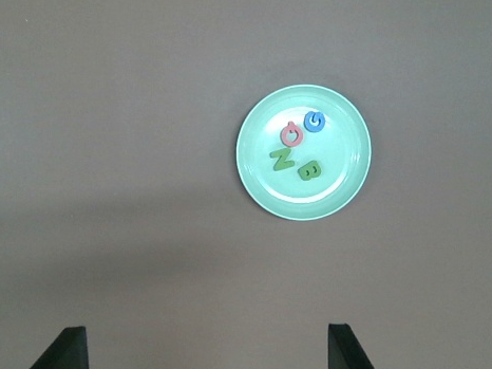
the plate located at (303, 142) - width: 196 mm.
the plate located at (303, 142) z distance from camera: 610 mm.
